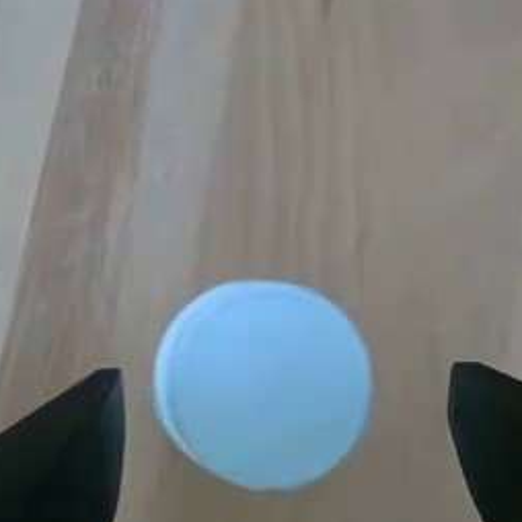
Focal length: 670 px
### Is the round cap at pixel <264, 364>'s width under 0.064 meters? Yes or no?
Yes

